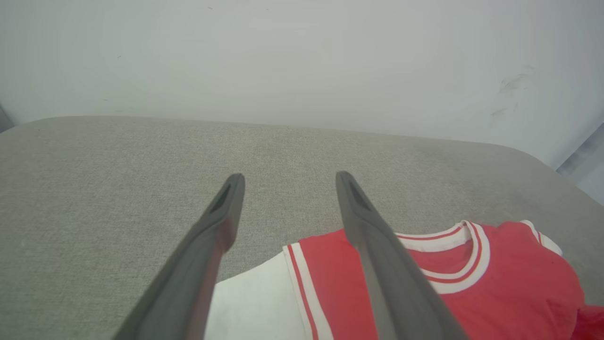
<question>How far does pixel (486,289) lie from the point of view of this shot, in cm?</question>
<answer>Roughly 20.4 centimeters.</answer>
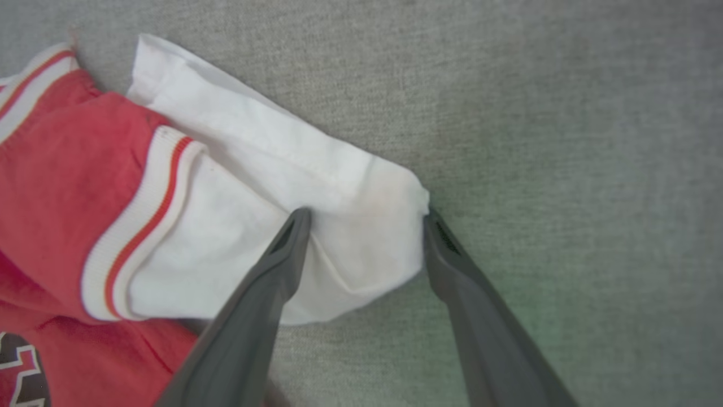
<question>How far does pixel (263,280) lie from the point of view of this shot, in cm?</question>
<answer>Roughly 7.4 centimeters.</answer>
